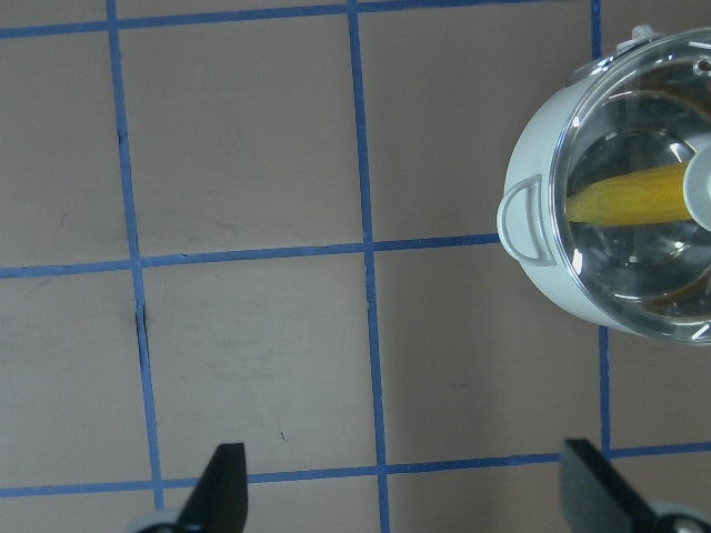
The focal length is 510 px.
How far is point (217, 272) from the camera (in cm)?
53.0
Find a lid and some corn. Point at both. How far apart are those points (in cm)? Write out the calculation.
Lid: pixel (633, 152), depth ≈ 48.9 cm
Corn: pixel (646, 197), depth ≈ 43.7 cm
Gap across the image ≈ 5.2 cm
Depth gap = 48.9 − 43.7 = 5.2 cm
Straight-line distance = √(gap across the image² + depth gap²) = √(5.2² + 5.2²) = 7.4 cm
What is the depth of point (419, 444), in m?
0.547
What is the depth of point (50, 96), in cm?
51.5
